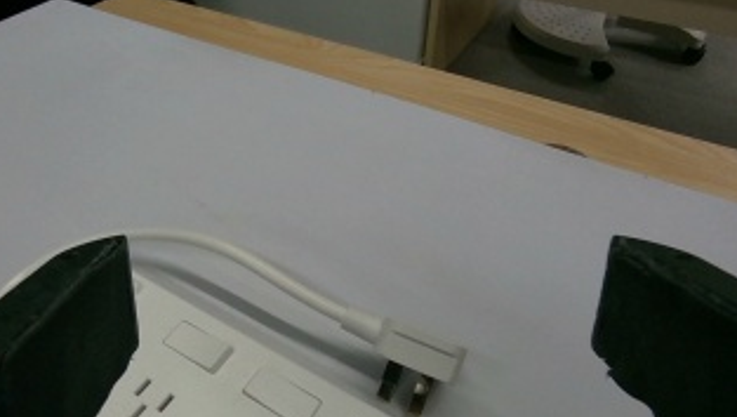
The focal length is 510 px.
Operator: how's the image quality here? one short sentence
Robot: The image is a bit soft and low-res, with dim, muted lighting.
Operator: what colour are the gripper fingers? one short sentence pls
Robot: The gripper fingers are a very dark green, almost black.
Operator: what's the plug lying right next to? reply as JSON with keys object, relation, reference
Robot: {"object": "plug", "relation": "next to", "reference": "white power strip"}
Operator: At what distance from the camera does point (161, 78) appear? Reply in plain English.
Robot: The range from the camera to point (161, 78) is 16.7 inches.
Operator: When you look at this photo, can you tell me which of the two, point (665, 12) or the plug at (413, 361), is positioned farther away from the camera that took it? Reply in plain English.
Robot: Between point (665, 12) and the plug at (413, 361), the more distant from the lens is point (665, 12).
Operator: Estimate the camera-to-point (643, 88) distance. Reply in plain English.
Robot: In camera coordinates, point (643, 88) has a depth of 64.7 inches.
